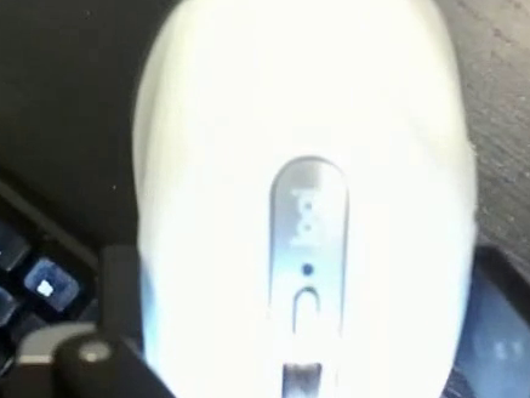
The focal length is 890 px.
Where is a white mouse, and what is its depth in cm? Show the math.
Pixel: (301, 148)
Endpoints: (139, 213), (474, 194)
Span in pixels = sqrt((474 - 139)^2 + (213 - 194)^2) = 336 px
Actual span ≈ 6.1 cm
Depth = focal length * actual span / span in pixels = 890 * 6.1 / 336 = 16.2 cm
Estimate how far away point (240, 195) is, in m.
0.157
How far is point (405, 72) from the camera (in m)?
0.159
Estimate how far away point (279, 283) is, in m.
0.160
